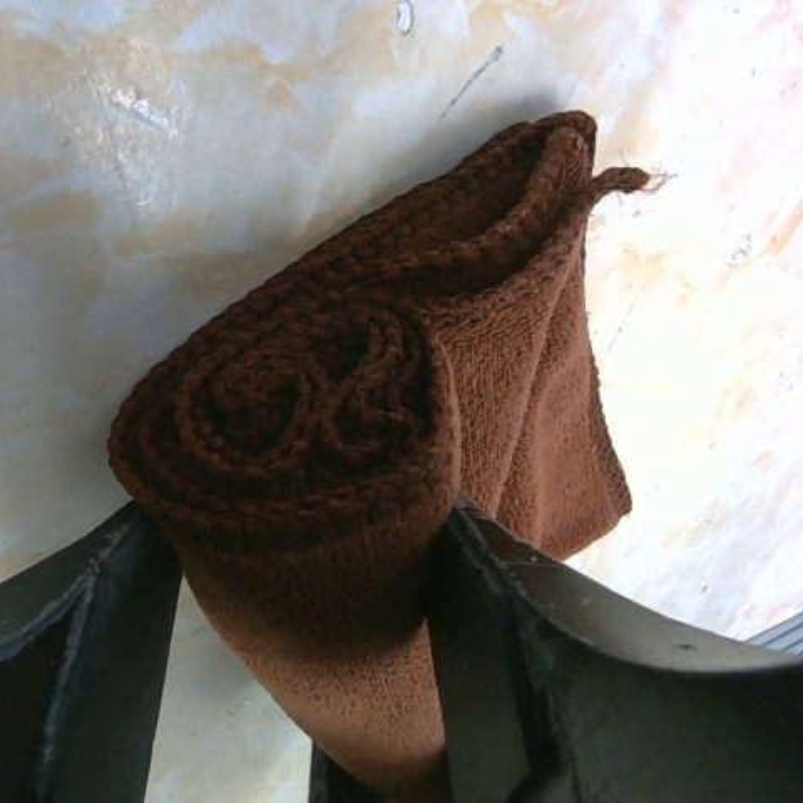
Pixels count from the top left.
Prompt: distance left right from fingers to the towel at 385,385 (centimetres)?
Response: 1.5 centimeters to the right

